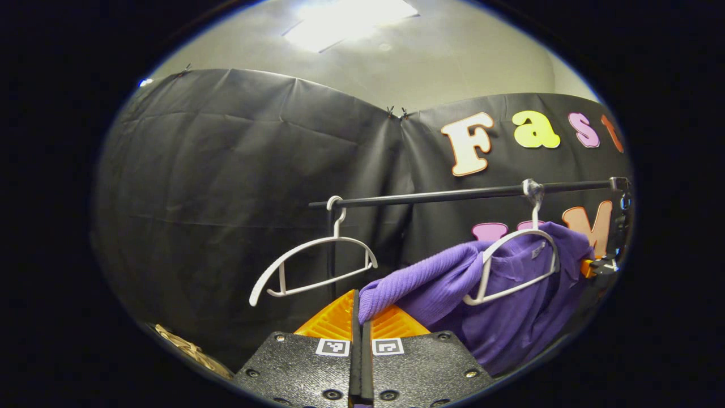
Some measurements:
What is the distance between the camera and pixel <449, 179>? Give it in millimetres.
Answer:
845 millimetres
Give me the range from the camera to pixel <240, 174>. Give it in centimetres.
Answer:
44.6 centimetres
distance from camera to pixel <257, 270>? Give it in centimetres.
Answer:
43.1 centimetres
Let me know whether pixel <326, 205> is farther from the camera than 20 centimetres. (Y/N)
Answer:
Y
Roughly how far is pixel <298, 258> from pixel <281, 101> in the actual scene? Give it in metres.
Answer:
0.703 metres
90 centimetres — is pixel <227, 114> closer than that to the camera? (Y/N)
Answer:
Y
